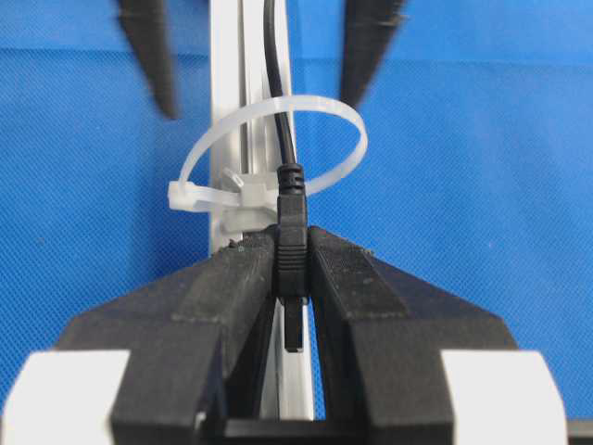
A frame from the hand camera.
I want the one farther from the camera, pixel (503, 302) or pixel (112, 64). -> pixel (112, 64)
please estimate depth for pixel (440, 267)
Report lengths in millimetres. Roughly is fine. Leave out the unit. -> 215
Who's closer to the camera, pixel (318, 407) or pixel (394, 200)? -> pixel (318, 407)
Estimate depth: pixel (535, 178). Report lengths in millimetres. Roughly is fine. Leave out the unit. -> 236
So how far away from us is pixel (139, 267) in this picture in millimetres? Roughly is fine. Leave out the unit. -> 205
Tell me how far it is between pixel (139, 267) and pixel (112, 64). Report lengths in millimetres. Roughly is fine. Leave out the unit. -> 92
